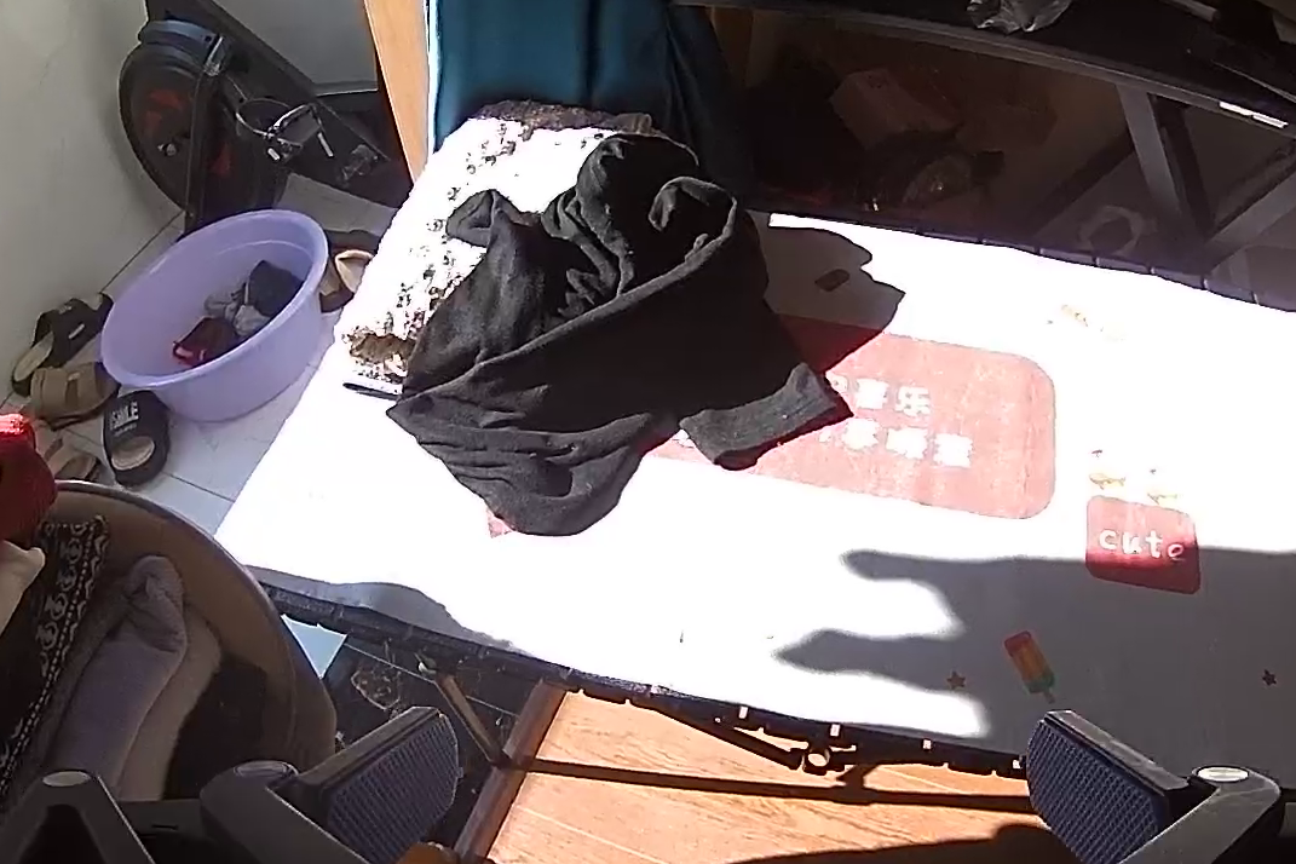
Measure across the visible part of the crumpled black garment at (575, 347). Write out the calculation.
True size ≈ 32.1 cm
Edges: (406, 432), (762, 254)
Apparent size = sqrt((762 - 406)^2 + (432 - 254)^2) = 398 px
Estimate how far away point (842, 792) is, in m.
1.011
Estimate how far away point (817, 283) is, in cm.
78.5
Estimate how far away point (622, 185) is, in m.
0.692
